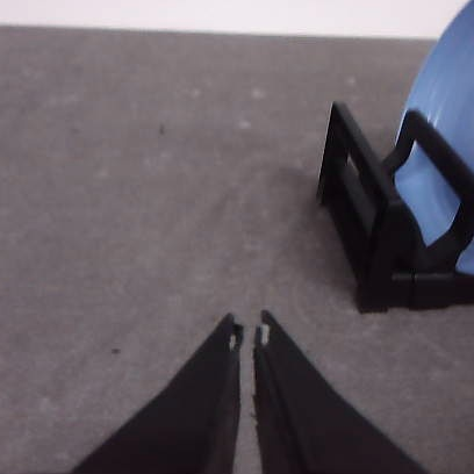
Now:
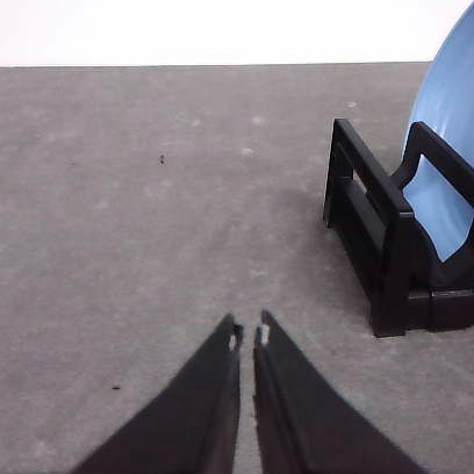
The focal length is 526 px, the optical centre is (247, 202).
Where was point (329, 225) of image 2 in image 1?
[321, 204]
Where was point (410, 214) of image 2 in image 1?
[399, 202]
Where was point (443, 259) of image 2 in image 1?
[427, 243]
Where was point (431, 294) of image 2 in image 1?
[414, 276]
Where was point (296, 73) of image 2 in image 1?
[298, 46]
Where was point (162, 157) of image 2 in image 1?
[162, 127]
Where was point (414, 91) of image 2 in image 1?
[413, 70]
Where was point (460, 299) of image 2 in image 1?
[441, 281]
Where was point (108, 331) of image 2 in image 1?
[108, 297]
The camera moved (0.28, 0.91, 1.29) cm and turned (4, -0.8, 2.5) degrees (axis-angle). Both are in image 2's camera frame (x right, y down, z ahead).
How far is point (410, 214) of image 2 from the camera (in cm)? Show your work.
In image 1: (399, 202)
Lens distortion: small
Without the rotation = (399, 202) rotated by (-4, 0.8, -2.5) degrees = (408, 232)
Parallax in y = 232 - 214 = 18 px
Pixels from centre = 232 - 202 = 30 px
Depth = (focal length · move down - pixels from centre · move ahead) / parallax = (526 · 0.91 - 30 · 1.29) / 18 = (478.66 - 38.7) / 18 = 439.96 / 18 = 24.4 cm
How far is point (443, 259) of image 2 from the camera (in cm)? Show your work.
In image 1: (427, 243)
Lens distortion: small
Without the rotation = (427, 243) rotated by (-4, 0.8, -2.5) degrees = (439, 272)
Parallax in y = 272 - 259 = 13 px
Pixels from centre = 272 - 202 = 70 px
Depth = (focal length · move down - pixels from centre · move ahead) / parallax = (526 · 0.91 - 70 · 1.29) / 13 = (478.66 - 90.3) / 13 = 388.36 / 13 = 29.9 cm
